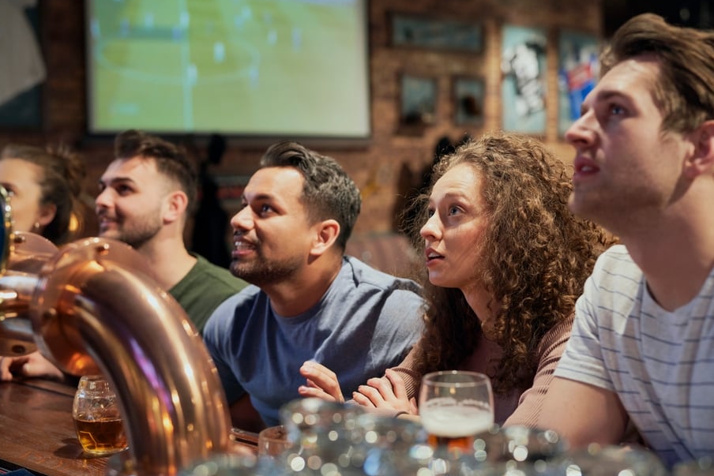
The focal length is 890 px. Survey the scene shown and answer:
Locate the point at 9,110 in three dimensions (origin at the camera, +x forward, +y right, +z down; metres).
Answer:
(5.21, -2.03, -0.75)

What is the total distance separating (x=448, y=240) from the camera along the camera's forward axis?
1948mm

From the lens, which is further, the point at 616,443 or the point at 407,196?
the point at 407,196

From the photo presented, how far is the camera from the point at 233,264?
249 cm

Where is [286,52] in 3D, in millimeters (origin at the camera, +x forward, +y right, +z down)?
(6590, -522, -1371)

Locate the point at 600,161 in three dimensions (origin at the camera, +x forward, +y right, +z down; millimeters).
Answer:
(1282, 350, -110)

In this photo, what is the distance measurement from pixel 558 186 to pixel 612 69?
67 cm

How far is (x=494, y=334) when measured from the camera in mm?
1908

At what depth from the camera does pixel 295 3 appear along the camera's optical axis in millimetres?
6624

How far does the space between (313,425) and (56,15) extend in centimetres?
523

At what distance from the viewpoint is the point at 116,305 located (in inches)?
31.6

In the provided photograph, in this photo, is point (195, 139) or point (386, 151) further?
point (386, 151)

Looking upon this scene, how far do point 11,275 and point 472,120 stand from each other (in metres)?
7.27

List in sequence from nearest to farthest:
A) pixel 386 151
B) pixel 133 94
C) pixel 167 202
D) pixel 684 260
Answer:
pixel 684 260 < pixel 167 202 < pixel 133 94 < pixel 386 151

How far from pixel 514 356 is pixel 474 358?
7.7 inches

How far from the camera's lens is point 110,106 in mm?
5615

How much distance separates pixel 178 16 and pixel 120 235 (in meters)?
3.19

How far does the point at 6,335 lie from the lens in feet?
2.80

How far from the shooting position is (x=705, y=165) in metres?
1.28

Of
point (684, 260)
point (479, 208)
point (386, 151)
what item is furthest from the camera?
point (386, 151)

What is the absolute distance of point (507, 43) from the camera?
8.17m

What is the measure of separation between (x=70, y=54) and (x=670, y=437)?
4.93m

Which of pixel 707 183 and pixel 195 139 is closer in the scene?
pixel 707 183
